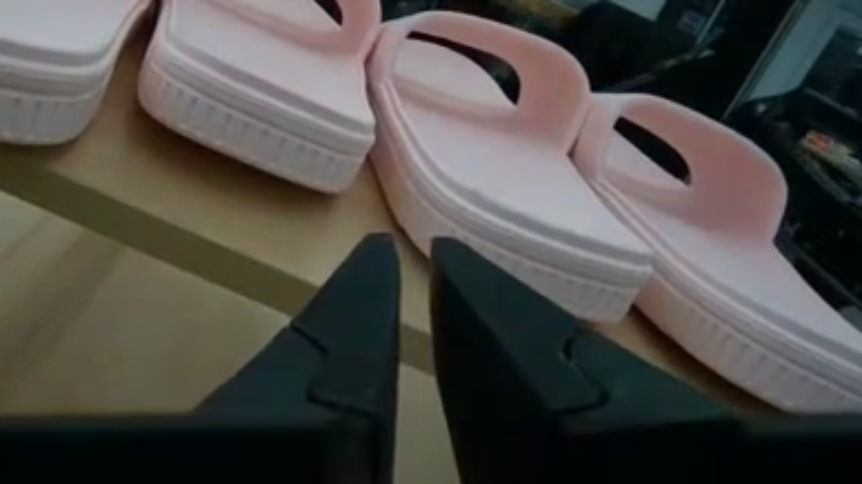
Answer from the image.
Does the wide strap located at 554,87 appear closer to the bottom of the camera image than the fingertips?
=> no
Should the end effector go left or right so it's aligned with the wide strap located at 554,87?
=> right
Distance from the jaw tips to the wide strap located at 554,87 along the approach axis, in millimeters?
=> 224
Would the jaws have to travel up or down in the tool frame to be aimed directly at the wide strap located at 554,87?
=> down
